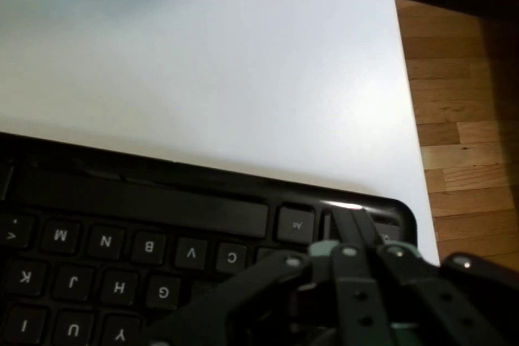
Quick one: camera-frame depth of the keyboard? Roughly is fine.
7 inches.
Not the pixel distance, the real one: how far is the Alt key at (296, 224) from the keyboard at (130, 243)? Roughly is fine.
3 inches.
